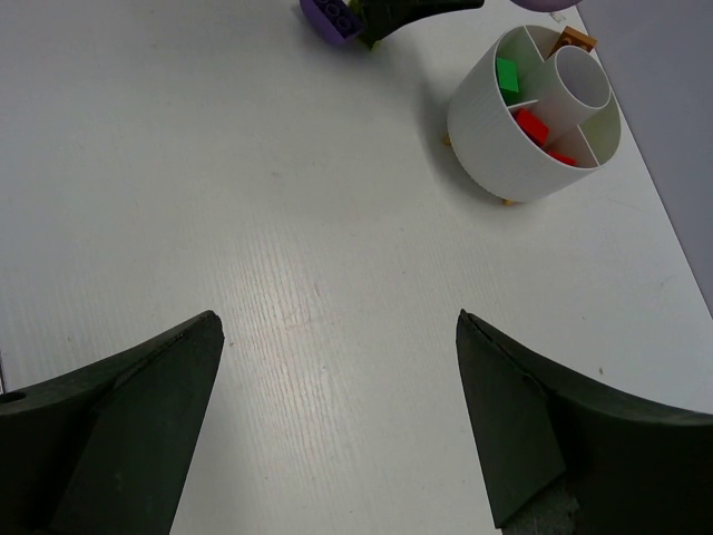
In terms of distance to the camera, which is greater: the spot at pixel column 245, row 287 or the spot at pixel column 211, row 361? Format: JSON
Answer: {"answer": "spot at pixel column 245, row 287"}
Report the depth value at the spot at pixel column 626, row 362. Report lengths in inches. Format: JSON
Answer: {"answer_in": 18.2}
What's the camera's distance to the spot at pixel column 184, row 215 in inches? Format: JSON
Answer: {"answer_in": 12.9}
